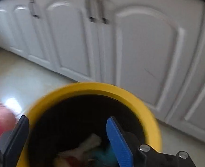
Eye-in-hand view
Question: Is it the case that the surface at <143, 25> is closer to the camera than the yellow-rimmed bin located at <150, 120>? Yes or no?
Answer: No

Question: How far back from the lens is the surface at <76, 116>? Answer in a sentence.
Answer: The camera sees the surface at <76, 116> at a depth of 37 centimeters.

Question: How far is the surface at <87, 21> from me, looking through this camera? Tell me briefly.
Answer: The depth of the surface at <87, 21> is 58 centimeters.

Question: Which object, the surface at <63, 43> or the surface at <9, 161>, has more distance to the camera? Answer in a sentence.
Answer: Given the surface at <63, 43> and the surface at <9, 161>, the farther one from the lens is the surface at <63, 43>.

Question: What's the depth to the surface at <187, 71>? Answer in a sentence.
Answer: From the viewpoint of this photo, the surface at <187, 71> is 47 centimeters away.

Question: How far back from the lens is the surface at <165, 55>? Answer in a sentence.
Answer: From the viewpoint of this photo, the surface at <165, 55> is 49 centimeters away.

